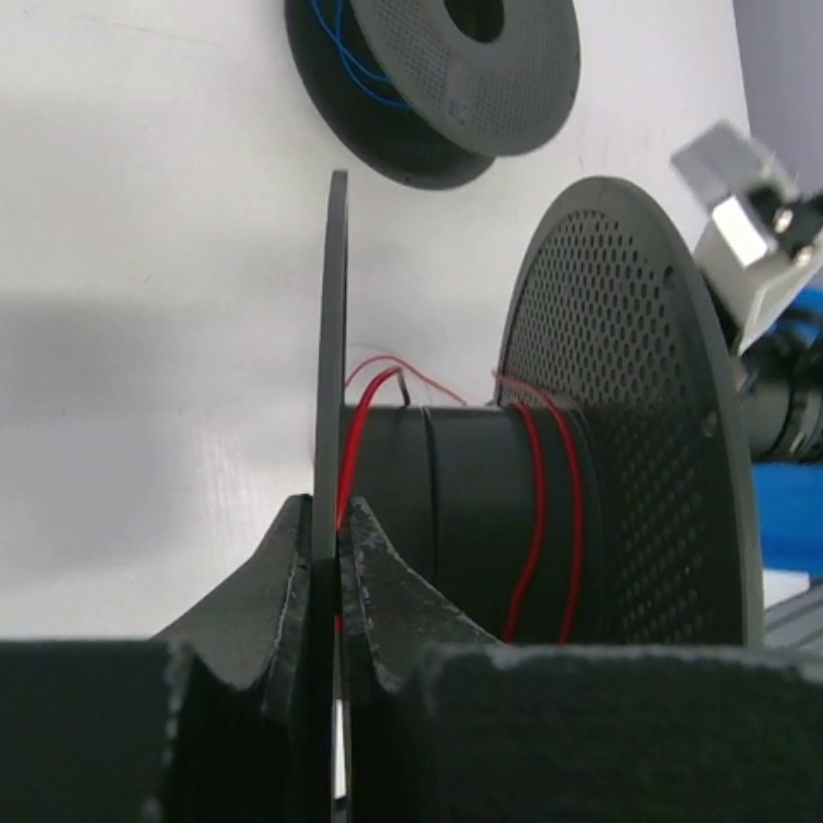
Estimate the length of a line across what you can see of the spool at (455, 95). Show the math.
True span ≈ 18.0 cm
Edge pixels: (309, 95), (575, 95)
Span in the image = 575 - 309 = 266 px
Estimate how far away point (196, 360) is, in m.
0.41
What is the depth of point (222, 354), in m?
0.42
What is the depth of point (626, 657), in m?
0.03
